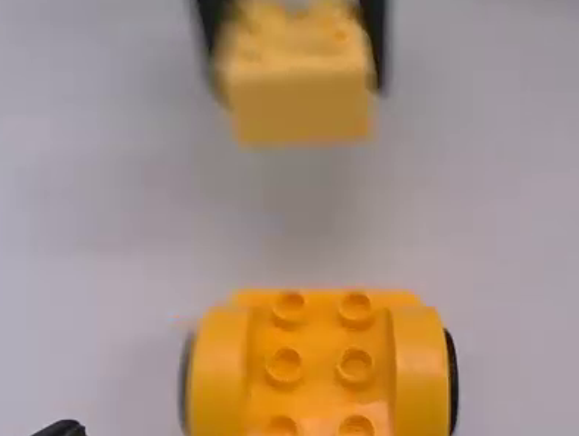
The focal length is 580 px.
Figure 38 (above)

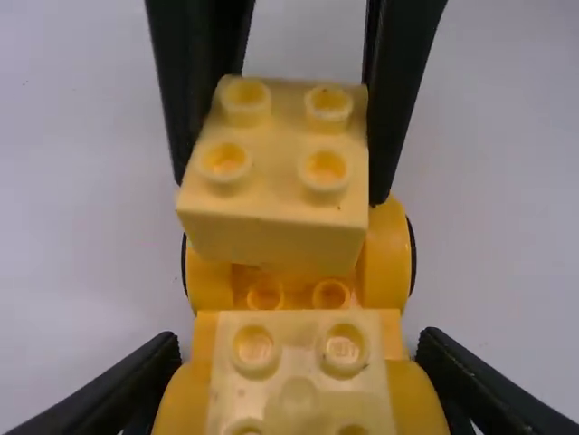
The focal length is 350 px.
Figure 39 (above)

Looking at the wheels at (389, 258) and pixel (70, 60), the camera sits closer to the wheels at (389, 258).
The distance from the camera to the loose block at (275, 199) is 2.4 in.
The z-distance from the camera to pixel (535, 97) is 6.6 in.
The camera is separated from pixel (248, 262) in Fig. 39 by 2.9 in.
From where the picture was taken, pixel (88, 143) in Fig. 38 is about 9.0 in away.
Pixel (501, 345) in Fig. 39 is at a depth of 4.1 in.
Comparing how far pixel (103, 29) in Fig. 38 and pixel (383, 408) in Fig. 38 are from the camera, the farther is pixel (103, 29) in Fig. 38.
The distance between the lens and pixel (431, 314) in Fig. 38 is 5.1 in.
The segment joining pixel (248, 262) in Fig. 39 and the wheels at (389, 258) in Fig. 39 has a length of 1.2 in.
